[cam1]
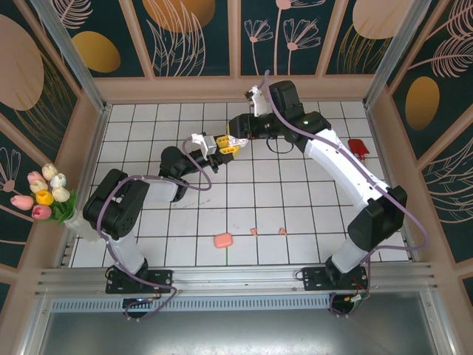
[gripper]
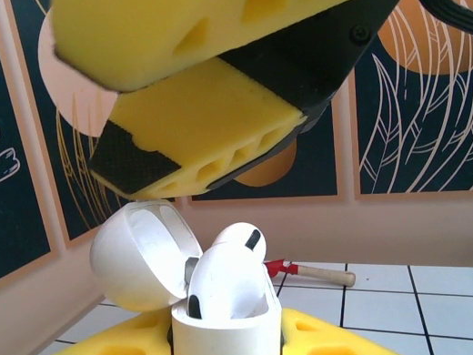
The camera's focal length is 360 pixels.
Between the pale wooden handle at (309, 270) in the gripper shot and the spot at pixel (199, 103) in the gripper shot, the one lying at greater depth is the pale wooden handle at (309, 270) in the gripper shot.
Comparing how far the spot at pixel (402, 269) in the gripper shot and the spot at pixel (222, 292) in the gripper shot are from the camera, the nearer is the spot at pixel (222, 292) in the gripper shot.
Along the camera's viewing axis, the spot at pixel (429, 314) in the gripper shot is 18.7 inches out.
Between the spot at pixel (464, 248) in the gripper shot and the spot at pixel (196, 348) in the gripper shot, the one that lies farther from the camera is the spot at pixel (464, 248) in the gripper shot.
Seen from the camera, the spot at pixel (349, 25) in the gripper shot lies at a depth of 4.3 inches.
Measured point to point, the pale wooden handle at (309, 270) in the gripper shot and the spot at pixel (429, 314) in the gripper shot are 7.1 inches apart.
